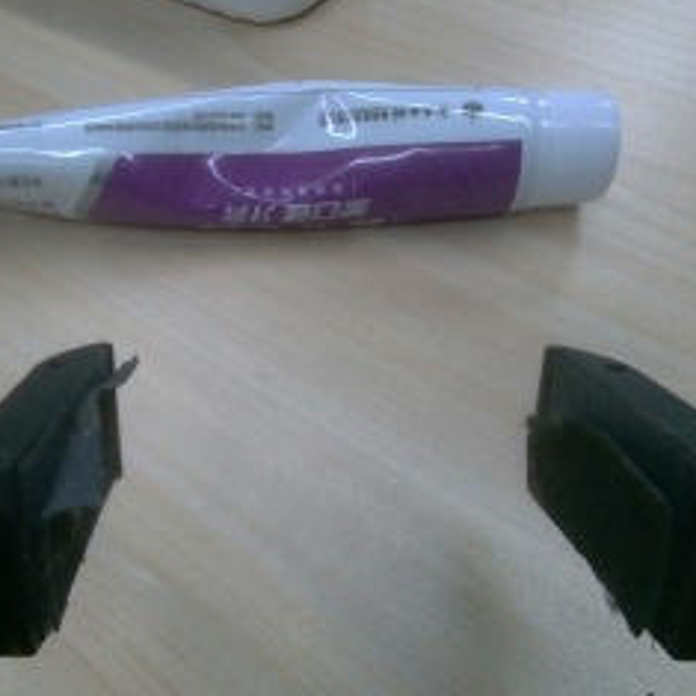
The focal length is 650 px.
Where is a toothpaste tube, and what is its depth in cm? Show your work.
Location: (303, 155)
Edges: (211, 93), (211, 226)
Apparent size = 226 - 93 = 133 px
Real size ≈ 3.2 cm
Distance = focal length * real size / apparent size = 650 * 3.2 / 133 = 15.6 cm
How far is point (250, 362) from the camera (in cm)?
15.5
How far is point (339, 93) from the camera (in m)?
0.157
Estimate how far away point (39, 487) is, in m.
0.068
